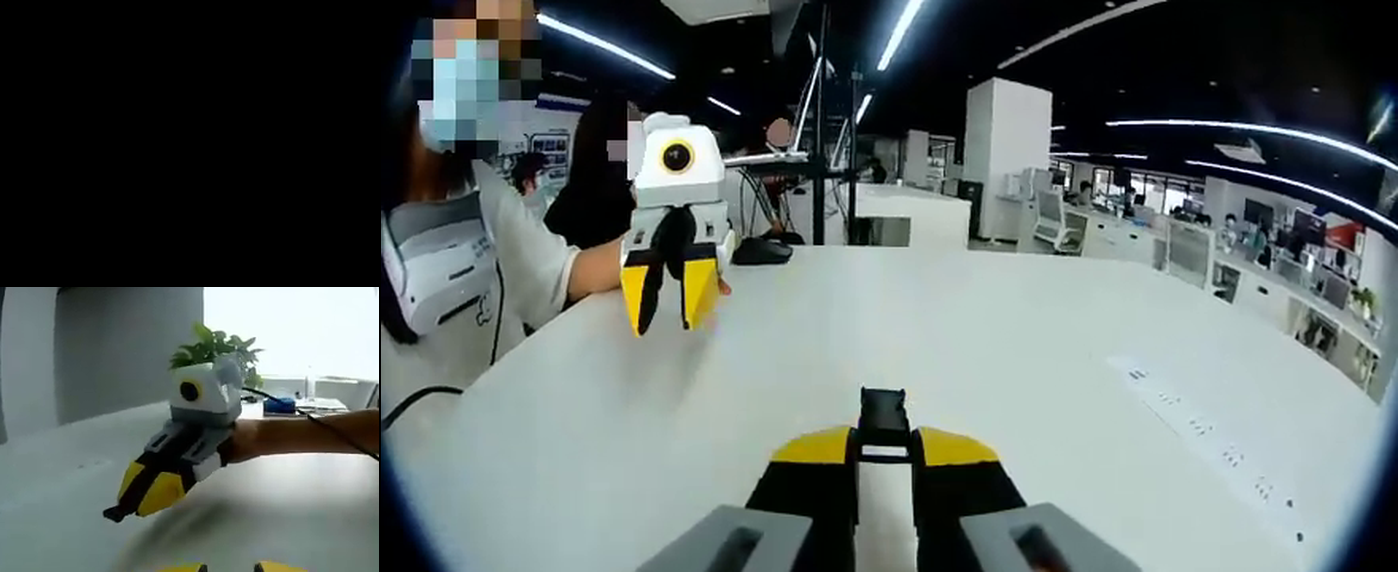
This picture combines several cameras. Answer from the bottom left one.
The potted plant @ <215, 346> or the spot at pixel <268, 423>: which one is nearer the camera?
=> The spot at pixel <268, 423> is nearer the lens.
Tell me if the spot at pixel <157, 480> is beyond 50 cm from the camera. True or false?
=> False.
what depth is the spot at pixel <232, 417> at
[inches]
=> Maybe 10.8 in.
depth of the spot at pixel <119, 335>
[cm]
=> 291.1 cm.
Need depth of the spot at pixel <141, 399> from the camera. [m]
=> It's about 2.929 m away.
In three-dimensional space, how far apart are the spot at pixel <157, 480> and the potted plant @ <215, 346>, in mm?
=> I'd say 834 mm.
